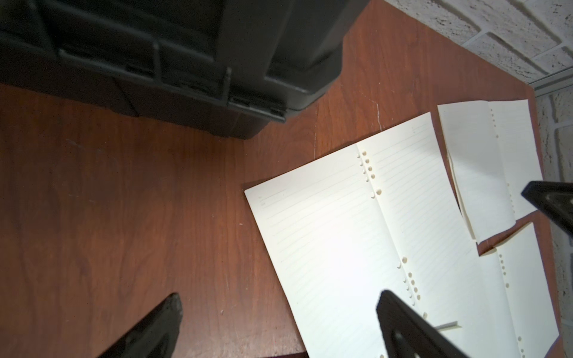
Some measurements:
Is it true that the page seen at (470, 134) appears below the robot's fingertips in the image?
No.

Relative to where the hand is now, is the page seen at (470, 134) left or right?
Right.

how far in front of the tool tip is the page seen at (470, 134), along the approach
27.7 centimetres.

